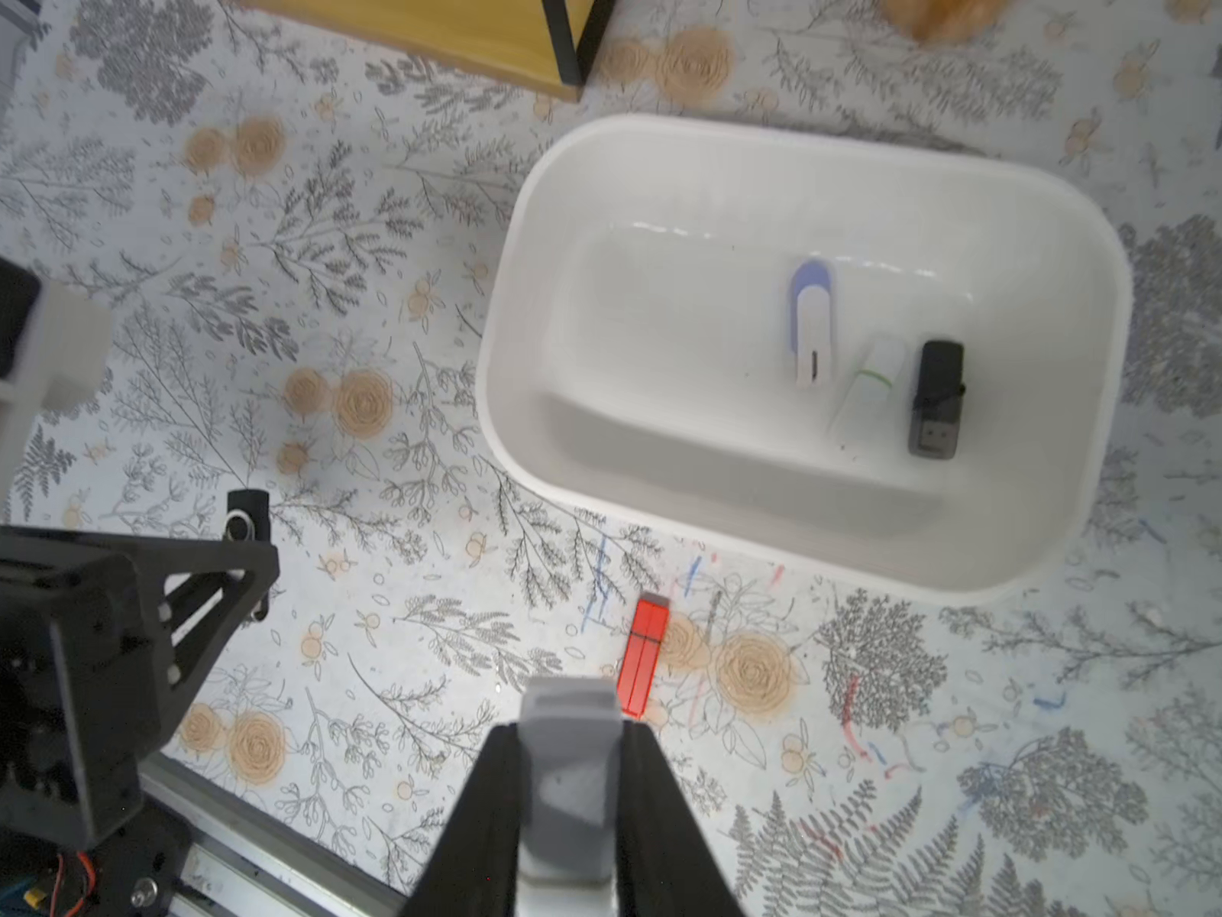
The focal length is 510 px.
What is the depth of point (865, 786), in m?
0.253
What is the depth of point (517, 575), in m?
0.290
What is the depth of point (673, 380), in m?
0.281
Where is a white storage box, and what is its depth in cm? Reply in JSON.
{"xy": [732, 468], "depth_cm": 27.2}
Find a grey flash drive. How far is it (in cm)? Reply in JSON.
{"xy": [570, 779], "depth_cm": 8.5}
